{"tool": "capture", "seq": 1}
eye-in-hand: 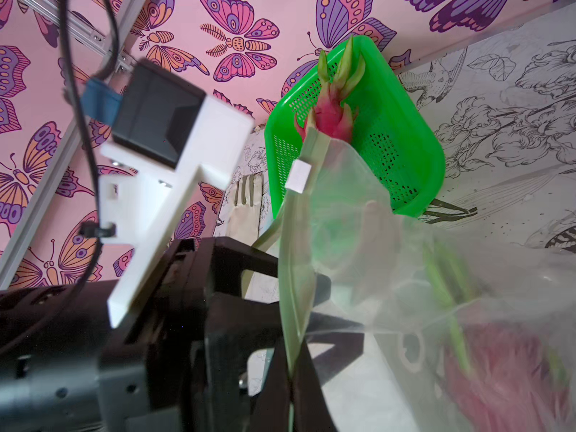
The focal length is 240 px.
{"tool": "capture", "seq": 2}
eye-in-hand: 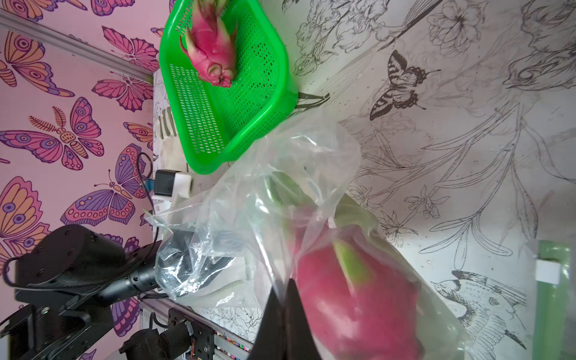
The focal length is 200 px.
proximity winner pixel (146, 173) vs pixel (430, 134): pixel (430, 134)
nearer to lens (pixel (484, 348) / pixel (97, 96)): pixel (484, 348)
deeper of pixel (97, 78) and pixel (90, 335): pixel (97, 78)
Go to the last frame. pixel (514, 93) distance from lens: 214 millimeters
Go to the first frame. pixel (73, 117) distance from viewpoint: 570 millimeters
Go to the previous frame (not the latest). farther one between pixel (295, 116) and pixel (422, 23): pixel (295, 116)
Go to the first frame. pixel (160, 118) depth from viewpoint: 86 millimeters
